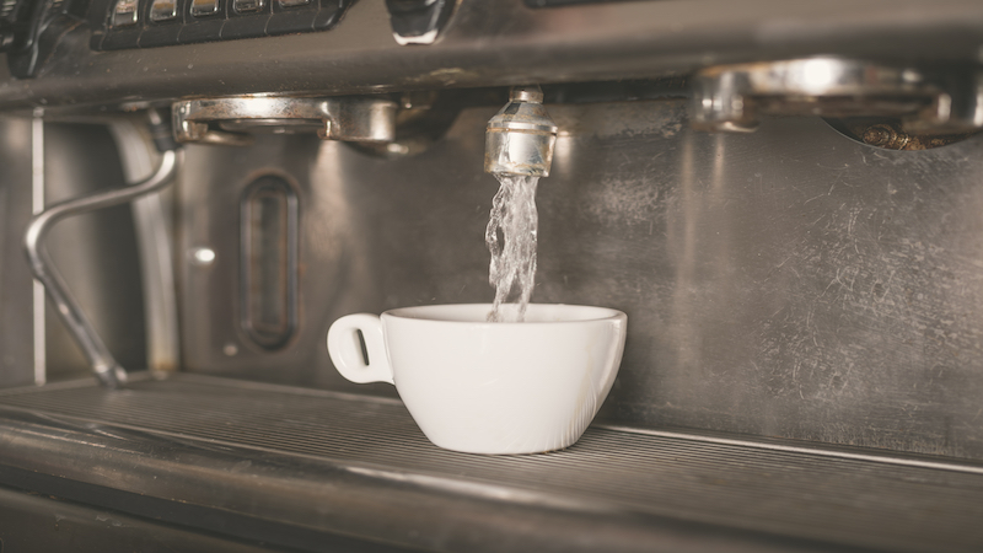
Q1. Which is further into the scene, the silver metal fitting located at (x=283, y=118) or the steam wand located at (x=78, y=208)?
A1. The steam wand is the farther one.

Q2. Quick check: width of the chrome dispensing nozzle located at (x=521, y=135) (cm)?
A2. I'd say 2.6 cm.

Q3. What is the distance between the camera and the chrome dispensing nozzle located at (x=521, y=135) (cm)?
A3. 47.4 cm from the camera.

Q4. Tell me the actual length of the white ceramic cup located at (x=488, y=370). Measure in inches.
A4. Around 4.1 in long.

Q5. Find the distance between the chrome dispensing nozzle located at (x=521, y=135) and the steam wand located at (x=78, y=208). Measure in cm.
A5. I get 24.7 cm.

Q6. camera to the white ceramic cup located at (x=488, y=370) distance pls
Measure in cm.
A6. About 46.6 cm from the camera.

